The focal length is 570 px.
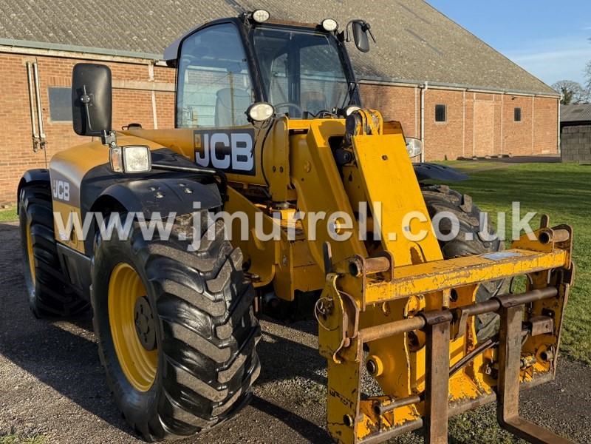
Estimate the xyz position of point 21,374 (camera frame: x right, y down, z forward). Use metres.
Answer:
(-2.05, 1.14, 4.30)

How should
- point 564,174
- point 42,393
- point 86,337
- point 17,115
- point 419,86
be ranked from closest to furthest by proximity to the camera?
1. point 42,393
2. point 86,337
3. point 17,115
4. point 564,174
5. point 419,86

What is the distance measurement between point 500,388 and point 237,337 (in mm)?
1461

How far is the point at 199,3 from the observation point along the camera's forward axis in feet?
62.1

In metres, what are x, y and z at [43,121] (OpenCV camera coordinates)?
(-6.08, -2.42, 13.88)

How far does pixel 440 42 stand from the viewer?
29.6m

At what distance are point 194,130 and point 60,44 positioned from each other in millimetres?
11070

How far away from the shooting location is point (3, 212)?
1292cm

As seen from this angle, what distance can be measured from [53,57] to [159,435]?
12931 millimetres

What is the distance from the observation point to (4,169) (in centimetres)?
1344

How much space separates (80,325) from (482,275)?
3957 mm

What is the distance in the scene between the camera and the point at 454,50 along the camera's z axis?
29.6 m

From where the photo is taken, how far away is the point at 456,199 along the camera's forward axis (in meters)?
4.22

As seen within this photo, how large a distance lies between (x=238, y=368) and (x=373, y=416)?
2.44 feet

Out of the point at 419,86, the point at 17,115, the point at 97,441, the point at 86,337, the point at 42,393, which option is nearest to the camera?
the point at 97,441

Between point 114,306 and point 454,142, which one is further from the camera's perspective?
point 454,142

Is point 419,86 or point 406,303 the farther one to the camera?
point 419,86

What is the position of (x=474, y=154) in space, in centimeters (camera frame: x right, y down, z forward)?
(870, -328, 2792)

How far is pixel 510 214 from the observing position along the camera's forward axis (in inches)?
430

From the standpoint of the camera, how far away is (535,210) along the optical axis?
36.6ft

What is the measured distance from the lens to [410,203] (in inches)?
126

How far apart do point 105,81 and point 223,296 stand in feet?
5.55
